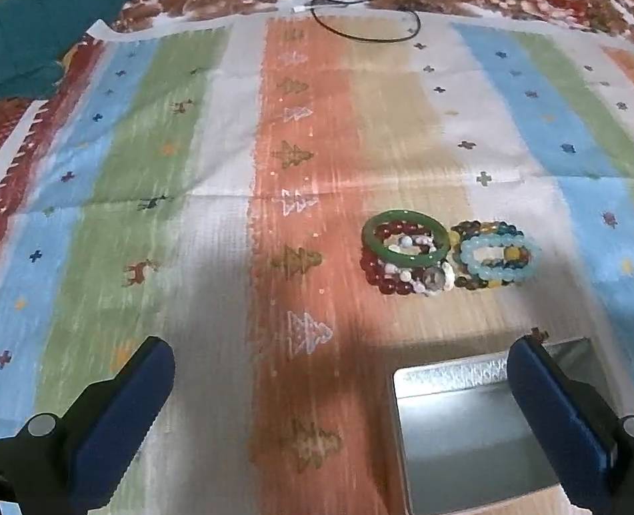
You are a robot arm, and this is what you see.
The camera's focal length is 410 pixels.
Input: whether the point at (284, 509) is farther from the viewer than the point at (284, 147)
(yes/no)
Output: no
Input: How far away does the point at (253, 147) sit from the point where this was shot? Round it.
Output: 0.42 m
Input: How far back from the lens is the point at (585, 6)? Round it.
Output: 0.67 m
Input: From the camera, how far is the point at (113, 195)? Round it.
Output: 0.39 m
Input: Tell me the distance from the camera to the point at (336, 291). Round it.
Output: 0.32 m
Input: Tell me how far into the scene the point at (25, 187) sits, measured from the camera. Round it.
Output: 0.41 m
